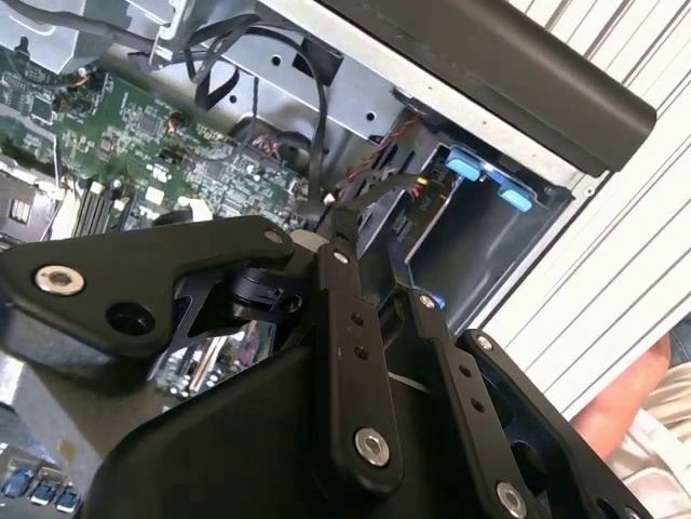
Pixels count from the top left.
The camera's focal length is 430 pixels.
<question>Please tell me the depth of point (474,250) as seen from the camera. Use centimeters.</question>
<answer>27.1 cm.</answer>
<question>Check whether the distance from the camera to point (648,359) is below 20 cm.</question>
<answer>No.</answer>
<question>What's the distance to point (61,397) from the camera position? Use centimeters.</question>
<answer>6.1 cm.</answer>
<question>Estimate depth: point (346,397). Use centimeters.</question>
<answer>7.0 cm.</answer>
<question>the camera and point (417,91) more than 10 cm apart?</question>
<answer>Yes.</answer>
